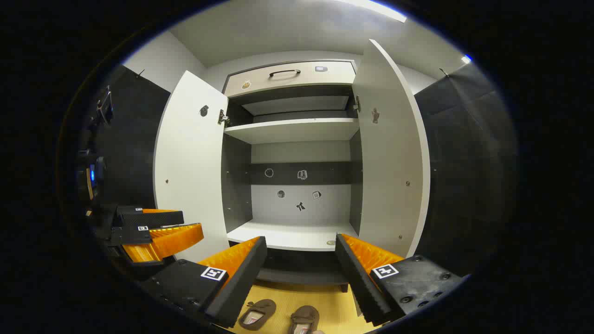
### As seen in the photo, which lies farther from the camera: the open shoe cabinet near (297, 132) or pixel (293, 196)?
pixel (293, 196)

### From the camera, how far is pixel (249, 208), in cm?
70.1

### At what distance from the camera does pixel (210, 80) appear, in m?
1.265

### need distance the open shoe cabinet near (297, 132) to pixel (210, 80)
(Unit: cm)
169.2

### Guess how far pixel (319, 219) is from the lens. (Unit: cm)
68.4

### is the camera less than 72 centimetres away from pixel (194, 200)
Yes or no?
Yes

